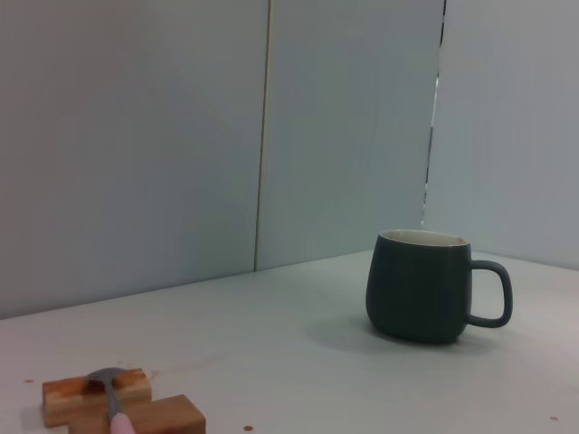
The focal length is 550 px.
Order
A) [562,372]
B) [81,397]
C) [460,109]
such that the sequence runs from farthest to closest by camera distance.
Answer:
[460,109] > [562,372] > [81,397]

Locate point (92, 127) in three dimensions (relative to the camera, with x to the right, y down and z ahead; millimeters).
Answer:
(-172, -83, 501)

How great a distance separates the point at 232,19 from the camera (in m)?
0.588

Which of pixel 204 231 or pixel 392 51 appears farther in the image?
pixel 392 51

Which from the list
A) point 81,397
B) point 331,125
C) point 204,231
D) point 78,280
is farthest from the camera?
point 331,125

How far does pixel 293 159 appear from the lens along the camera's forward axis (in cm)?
69.8

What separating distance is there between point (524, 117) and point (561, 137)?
0.061 m

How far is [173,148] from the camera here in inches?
22.28

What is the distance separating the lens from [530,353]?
47.0 centimetres

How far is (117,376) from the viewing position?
1.072 ft

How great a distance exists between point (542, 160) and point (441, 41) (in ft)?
0.819

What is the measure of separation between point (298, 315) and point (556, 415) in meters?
0.241

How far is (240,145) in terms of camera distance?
63.0 cm

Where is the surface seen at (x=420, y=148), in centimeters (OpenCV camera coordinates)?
(22.5, -11.6, 91.1)

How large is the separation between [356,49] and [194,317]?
436mm

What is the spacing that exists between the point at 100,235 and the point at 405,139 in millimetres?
524

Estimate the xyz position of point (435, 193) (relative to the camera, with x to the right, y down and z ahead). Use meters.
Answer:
(0.260, -0.045, 0.944)

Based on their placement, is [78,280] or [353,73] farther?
[353,73]

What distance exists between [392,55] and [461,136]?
0.195m

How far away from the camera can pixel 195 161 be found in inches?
23.23

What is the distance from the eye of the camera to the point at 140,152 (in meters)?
0.540

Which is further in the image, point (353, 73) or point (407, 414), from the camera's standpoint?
point (353, 73)

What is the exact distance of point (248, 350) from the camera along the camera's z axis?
442mm
